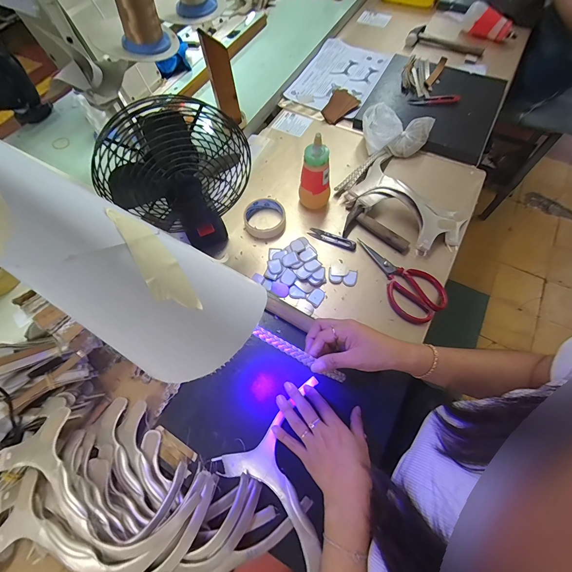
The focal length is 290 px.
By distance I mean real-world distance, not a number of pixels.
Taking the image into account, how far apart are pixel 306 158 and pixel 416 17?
0.809 metres

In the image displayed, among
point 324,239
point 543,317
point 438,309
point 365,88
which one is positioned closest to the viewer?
point 438,309

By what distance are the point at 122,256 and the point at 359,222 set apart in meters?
0.518

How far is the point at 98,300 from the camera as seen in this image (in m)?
0.152

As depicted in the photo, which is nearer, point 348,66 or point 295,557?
point 295,557

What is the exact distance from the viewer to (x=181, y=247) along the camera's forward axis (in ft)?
0.640

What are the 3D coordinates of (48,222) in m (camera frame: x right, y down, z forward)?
(-0.098, -0.026, 0.121)

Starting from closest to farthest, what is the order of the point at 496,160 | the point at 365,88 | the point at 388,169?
1. the point at 388,169
2. the point at 365,88
3. the point at 496,160

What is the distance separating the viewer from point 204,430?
0.430 metres

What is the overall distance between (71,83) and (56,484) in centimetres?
50.2

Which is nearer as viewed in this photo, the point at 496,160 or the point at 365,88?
the point at 365,88

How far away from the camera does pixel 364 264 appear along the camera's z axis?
0.562 m

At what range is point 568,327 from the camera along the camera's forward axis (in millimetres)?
1199

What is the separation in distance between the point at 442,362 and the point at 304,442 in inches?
8.35

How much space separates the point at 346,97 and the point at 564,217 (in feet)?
4.560

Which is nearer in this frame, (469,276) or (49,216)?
(49,216)

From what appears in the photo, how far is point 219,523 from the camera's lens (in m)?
0.381

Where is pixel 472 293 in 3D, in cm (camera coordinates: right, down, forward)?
(82.4, 3.3, 128.8)

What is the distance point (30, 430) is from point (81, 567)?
21.1 cm

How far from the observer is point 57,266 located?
13.0cm

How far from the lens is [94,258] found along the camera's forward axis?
13.6 cm

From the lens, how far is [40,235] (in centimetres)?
12.0

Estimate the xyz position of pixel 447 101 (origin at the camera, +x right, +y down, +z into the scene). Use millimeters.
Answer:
(390, -447, 706)
